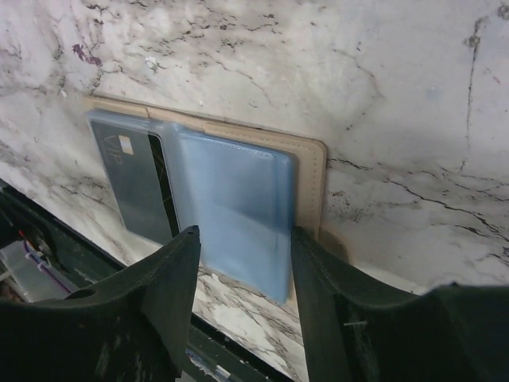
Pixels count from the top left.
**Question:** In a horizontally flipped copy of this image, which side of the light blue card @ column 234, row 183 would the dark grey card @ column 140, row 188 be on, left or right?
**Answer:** right

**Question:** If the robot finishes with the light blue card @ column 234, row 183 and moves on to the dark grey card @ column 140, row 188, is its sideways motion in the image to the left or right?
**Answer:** left

